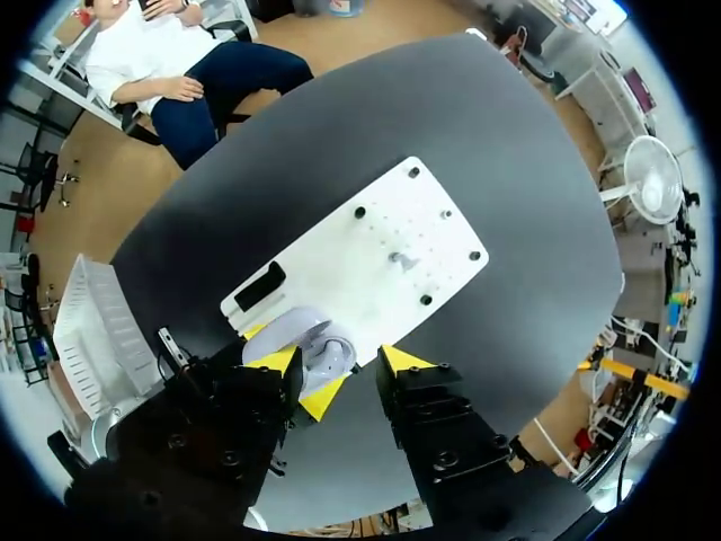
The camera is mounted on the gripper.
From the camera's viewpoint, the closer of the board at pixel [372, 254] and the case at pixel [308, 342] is the case.
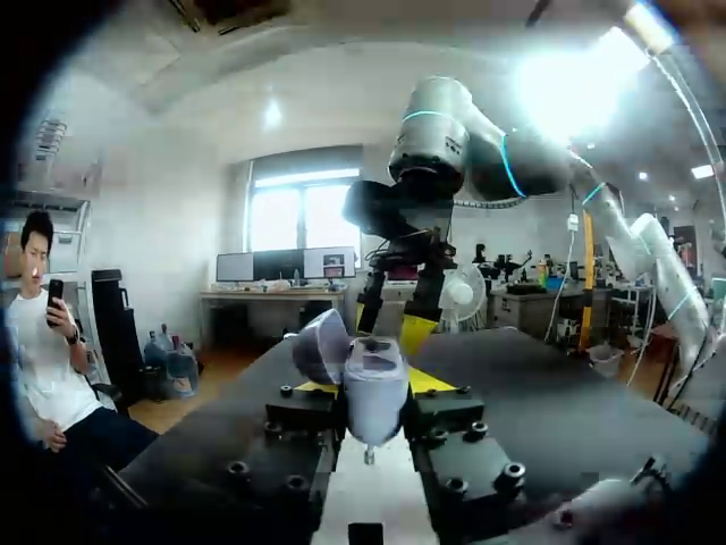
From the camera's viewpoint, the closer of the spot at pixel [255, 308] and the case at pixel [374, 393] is the case at pixel [374, 393].
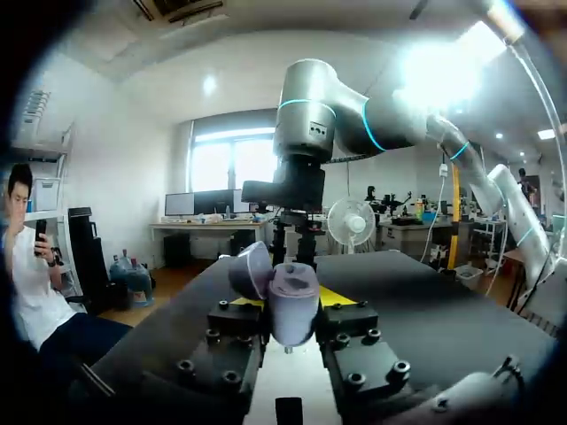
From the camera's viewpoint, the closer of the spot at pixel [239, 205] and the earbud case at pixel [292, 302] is the earbud case at pixel [292, 302].
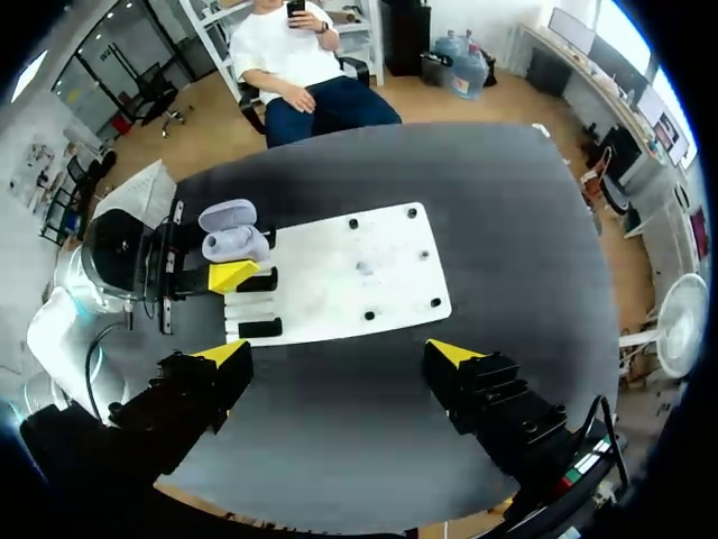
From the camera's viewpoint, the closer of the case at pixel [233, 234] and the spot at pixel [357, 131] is the case at pixel [233, 234].
